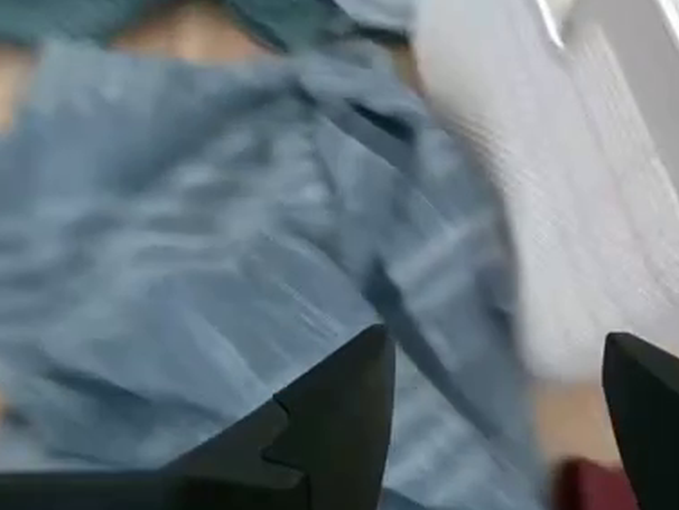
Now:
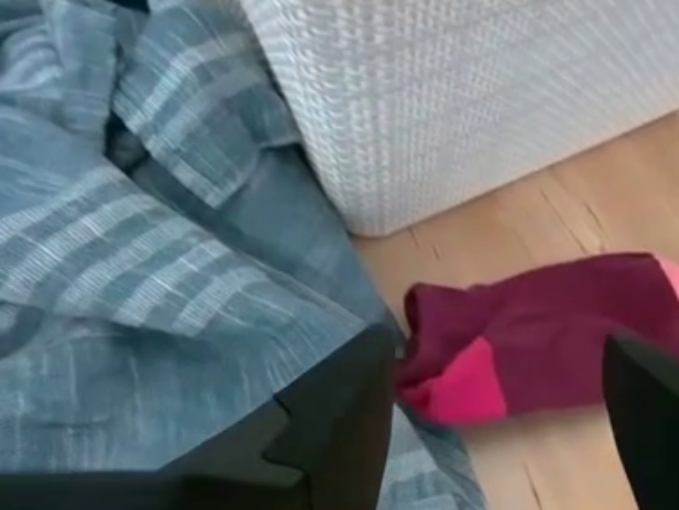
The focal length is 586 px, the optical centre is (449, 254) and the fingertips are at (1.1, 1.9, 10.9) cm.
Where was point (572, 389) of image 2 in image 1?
out of view
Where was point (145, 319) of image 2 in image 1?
[401, 487]
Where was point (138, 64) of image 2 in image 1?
[409, 218]
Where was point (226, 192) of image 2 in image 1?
[464, 358]
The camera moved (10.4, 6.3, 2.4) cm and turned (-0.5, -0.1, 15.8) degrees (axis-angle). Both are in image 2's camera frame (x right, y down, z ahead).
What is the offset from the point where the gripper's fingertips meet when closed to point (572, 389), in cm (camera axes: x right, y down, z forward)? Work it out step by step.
In image 1: out of view, so can't triangulate
Depth by eye ~ 24.5 cm
Right of the camera = (x - centre x) * depth / focal length = (572 - 449) * 24.5 / 586 = 5.1 cm
Down from the camera = (y - centre y) * depth / focal length = (389 - 254) * 24.5 / 586 = 5.6 cm
Offset = (right, down, depth) - fingertips = (5.1, 5.6, 24.5) - (1.1, 1.9, 10.9) = (4.0, 3.7, 13.6) cm
Would the fingertips close on that exact spot? no
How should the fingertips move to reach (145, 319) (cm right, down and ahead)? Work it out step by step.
In image 1: (401, 487)
Lens distortion: small
Without the rotation = (401, 487) rotated by (0.5, 0.1, -15.8) degrees = (467, 485)
Disparity in x = 467 - 145 = 322 px
Pixels from centre = 467 - 449 = 18 px
Depth = (focal length * move right - pixels from centre * move ahead) / disparity = (586 * 10.4 - 18 * 2.4) / 322 = (6094.4 - 43.2) / 322 = 6051.2 / 322 = 18.8 cm
Right of the camera = (x - centre x) * depth / focal length = (145 - 449) * 18.8 / 586 = -9.8 cm
Down from the camera = (y - centre y) * depth / focal length = (319 - 254) * 18.8 / 586 = 2.1 cm
Offset = (right, down, depth) - fingertips = (-9.8, 2.1, 18.8) - (1.1, 1.9, 10.9) = (-10.9, 0.2, 7.9) cm
Would the fingertips close on that exact spot? no
